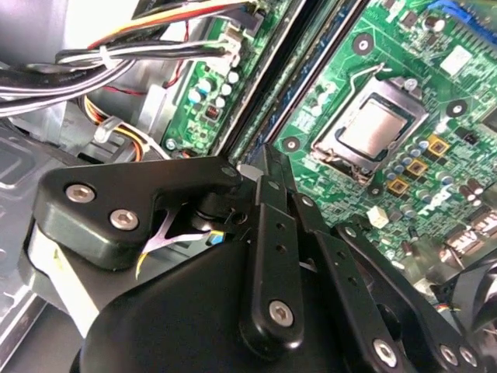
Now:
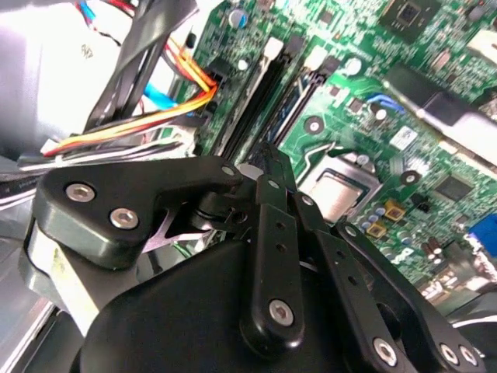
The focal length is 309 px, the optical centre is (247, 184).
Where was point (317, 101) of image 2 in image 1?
[369, 15]
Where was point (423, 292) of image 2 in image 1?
[455, 243]
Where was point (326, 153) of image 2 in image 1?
[373, 75]
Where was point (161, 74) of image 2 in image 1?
out of view
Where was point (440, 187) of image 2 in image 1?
[487, 120]
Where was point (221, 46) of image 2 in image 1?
out of view
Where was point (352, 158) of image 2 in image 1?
[399, 82]
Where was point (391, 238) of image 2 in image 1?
[429, 180]
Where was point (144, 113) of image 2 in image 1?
[197, 1]
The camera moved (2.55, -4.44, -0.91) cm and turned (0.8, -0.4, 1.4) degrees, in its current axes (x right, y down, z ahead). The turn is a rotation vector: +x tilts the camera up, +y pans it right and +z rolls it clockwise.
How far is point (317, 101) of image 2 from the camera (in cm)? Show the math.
In image 1: (369, 15)
Lens distortion: small
Corrected for the turn = (369, 15) rotated by (-0.8, 0.4, -1.4) degrees = (366, 17)
Parallax in y = 17 - 101 = -84 px
Pixels from centre = 17 - 184 = -167 px
Depth = (focal length * move down - pixels from centre * move ahead) / parallax = (309 * (-4.44) - (-167) * (-0.91)) / (-84) = (-1371.96 - 151.97) / (-84) = -1523.93 / (-84) = 18.1 cm
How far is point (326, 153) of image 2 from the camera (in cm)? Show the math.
In image 1: (373, 75)
Lens distortion: small
Corrected for the turn = (373, 75) rotated by (-0.8, 0.4, -1.4) degrees = (372, 76)
Parallax in y = 76 - 153 = -77 px
Pixels from centre = 76 - 184 = -108 px
Depth = (focal length * move down - pixels from centre * move ahead) / parallax = (309 * (-4.44) - (-108) * (-0.91)) / (-77) = (-1371.96 - 98.28) / (-77) = -1470.24 / (-77) = 19.1 cm
